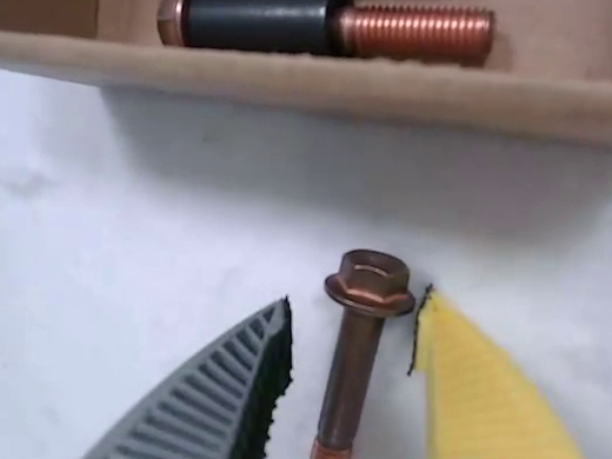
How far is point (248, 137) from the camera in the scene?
0.141m

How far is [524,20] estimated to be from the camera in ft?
0.360

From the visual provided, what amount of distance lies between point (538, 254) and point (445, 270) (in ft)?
0.066

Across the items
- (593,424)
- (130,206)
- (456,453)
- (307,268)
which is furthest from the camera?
(130,206)

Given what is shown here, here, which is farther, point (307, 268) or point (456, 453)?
point (307, 268)

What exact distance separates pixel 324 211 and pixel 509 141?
46 millimetres

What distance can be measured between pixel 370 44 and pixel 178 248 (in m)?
0.078

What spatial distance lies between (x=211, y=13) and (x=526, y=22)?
0.230 feet

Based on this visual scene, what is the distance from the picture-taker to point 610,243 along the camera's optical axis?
10.5 cm

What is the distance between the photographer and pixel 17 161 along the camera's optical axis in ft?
0.596

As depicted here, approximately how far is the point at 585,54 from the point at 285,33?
2.47 inches

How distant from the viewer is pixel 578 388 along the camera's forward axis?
11.0cm

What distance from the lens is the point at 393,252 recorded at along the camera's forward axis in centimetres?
12.6

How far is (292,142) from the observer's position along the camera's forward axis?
136 millimetres

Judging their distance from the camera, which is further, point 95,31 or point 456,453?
point 95,31

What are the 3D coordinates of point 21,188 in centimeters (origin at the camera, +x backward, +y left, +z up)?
(-18.2, 9.4, 1.3)

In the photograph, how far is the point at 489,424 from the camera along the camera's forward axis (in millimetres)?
82

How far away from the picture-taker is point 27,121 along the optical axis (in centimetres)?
17.8

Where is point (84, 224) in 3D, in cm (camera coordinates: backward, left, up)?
(-17.0, 6.9, 0.2)

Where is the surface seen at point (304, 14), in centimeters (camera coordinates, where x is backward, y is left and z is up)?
(-11.6, 0.0, 4.6)

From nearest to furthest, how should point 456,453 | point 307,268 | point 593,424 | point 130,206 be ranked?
point 456,453, point 593,424, point 307,268, point 130,206

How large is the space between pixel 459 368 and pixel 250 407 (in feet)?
0.125
